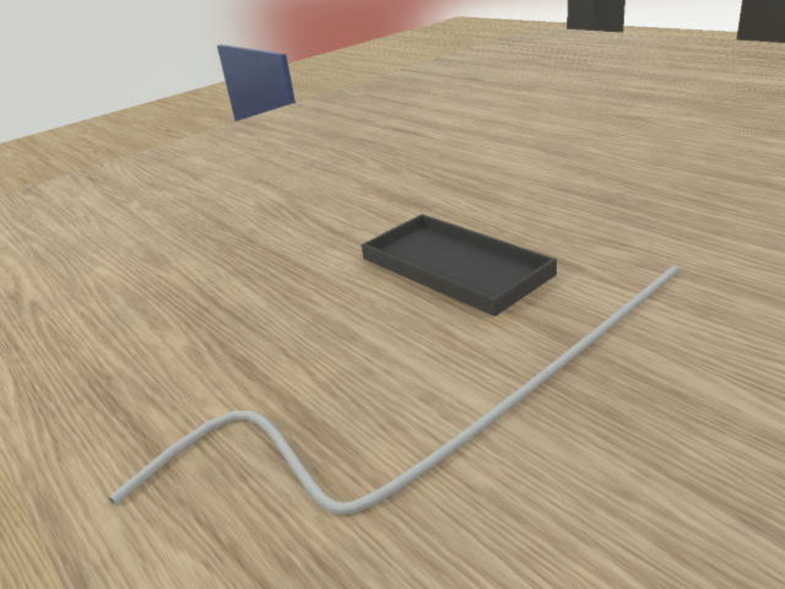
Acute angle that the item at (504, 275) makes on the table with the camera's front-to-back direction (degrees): 38
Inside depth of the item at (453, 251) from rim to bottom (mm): 10
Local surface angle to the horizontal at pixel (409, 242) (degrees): 1
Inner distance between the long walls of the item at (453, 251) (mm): 60
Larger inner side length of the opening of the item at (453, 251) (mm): 125
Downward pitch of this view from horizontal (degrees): 31
